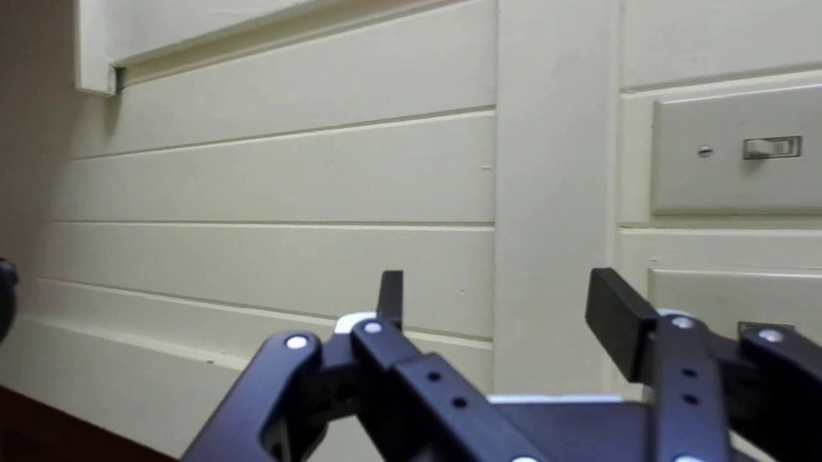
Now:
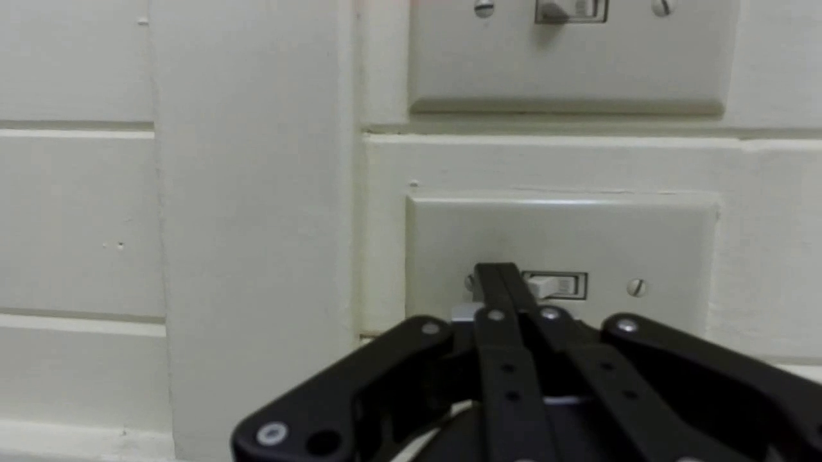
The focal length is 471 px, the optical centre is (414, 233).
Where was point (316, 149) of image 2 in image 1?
[591, 239]
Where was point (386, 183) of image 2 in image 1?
[634, 259]
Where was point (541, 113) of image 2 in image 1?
[751, 215]
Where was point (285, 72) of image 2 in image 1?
[572, 195]
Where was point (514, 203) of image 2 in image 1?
[731, 274]
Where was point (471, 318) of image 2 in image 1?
on the gripper
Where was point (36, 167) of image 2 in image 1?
[420, 245]
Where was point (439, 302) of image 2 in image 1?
hidden
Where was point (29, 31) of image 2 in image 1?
[423, 174]
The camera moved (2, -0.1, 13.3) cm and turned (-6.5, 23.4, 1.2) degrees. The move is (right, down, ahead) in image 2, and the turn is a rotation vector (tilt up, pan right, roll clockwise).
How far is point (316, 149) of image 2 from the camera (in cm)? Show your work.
Same point in image 1: (591, 239)
Lens distortion: small
Corrected for the turn = (591, 239) rotated by (6.5, -23.4, -1.2) degrees = (391, 184)
Parallax in x = 391 - 316 = 75 px
Pixels from centre = 391 - 414 = -23 px
Depth = (focal length * move right - pixels from centre * move ahead) / parallax = (471 * 2 - (-23) * 13.3) / 75 = (942 - (-305.9)) / 75 = 1247.9 / 75 = 16.6 cm
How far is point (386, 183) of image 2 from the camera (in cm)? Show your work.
Same point in image 1: (634, 259)
Lens distortion: small
Corrected for the turn = (634, 259) rotated by (6.5, -23.4, -1.2) degrees = (427, 203)
Parallax in x = 427 - 386 = 41 px
Pixels from centre = 427 - 414 = 13 px
Depth = (focal length * move right - pixels from centre * move ahead) / parallax = (471 * 2 - 13 * 13.3) / 41 = (942 - 172.9) / 41 = 769.1 / 41 = 18.8 cm
